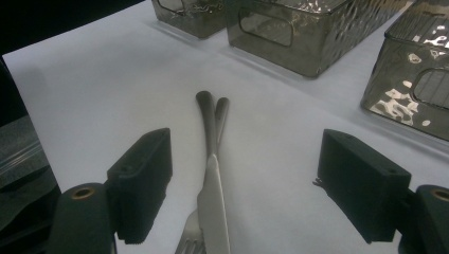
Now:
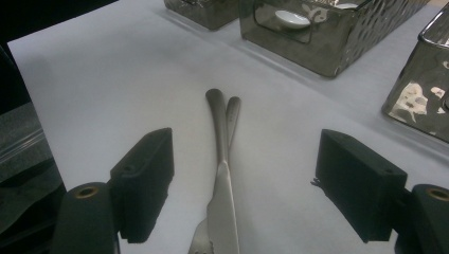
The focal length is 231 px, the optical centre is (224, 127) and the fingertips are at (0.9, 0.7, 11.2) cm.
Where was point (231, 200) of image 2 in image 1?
[220, 190]
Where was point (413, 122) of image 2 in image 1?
[389, 114]
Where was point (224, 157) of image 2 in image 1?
[213, 152]
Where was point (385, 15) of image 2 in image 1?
[360, 19]
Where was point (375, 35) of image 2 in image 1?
[352, 38]
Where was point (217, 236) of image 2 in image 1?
[207, 224]
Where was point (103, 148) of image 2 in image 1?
[97, 150]
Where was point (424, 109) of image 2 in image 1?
[396, 101]
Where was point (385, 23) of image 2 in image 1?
[361, 27]
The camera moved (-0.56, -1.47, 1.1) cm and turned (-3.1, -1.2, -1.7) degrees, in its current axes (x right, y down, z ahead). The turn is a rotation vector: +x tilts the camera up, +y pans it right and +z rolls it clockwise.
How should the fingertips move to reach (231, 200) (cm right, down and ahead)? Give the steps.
Match in image 1: (220, 190)
Lens distortion: small
Without the rotation = (220, 190) rotated by (3.1, 1.2, 1.7) degrees = (223, 177)
Shift in y = 177 - 200 = -23 px
Pixels from centre = 177 - 127 = 50 px
Depth = (focal length * move down - pixels from centre * move ahead) / shift = (231 * (-1.47) - 50 * 1.1) / (-23) = (-339.57 - 55) / (-23) = -394.57 / (-23) = 17.2 cm
Right of the camera = (x - centre x) * depth / focal length = (231 - 224) * 17.2 / 231 = 0.5 cm
Down from the camera = (y - centre y) * depth / focal length = (200 - 127) * 17.2 / 231 = 5.4 cm
Offset = (right, down, depth) - fingertips = (0.5, 5.4, 17.2) - (0.9, 0.7, 11.2) = (-0.4, 4.7, 6.0) cm
Between the fingers? no
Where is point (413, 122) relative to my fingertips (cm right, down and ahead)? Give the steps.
Match in image 1: (389, 114)
Lens distortion: small
Without the rotation = (389, 114) rotated by (3.1, 1.2, 1.7) degrees = (398, 106)
Shift in y = 106 - 122 = -16 px
Pixels from centre = 106 - 127 = -21 px
Depth = (focal length * move down - pixels from centre * move ahead) / shift = (231 * (-1.47) - (-21) * 1.1) / (-16) = (-339.57 - (-23.1)) / (-16) = -316.47 / (-16) = 19.8 cm
Right of the camera ≈ 16.4 cm
Down from the camera ≈ -0.4 cm
Offset = (right, down, depth) - fingertips = (16.4, -0.4, 19.8) - (0.9, 0.7, 11.2) = (15.5, -1.1, 8.6) cm
Between the fingers? no
